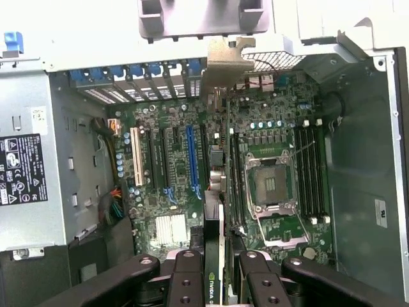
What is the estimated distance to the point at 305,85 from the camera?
388 mm

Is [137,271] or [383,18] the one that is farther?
[383,18]

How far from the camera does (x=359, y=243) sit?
0.32m

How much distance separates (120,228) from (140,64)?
201 millimetres

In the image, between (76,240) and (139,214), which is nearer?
(76,240)

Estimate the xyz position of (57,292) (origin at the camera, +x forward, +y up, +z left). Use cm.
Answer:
(23.6, -12.9, 13.9)

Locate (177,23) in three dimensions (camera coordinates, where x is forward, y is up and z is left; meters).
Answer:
(0.396, 0.211, 0.042)

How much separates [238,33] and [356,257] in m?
0.37

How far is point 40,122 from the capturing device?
23.5 cm

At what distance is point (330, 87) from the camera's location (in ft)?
1.15

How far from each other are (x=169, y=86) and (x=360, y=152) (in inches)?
9.68

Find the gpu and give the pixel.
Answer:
(214,192)

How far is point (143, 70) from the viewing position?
0.27m

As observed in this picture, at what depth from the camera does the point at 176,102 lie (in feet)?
1.26

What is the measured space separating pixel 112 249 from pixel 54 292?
0.07 metres

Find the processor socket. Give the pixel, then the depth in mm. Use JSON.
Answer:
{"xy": [268, 185], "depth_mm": 387}

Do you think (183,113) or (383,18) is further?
(183,113)

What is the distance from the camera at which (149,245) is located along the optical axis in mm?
384

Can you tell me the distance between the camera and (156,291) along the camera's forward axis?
0.306ft
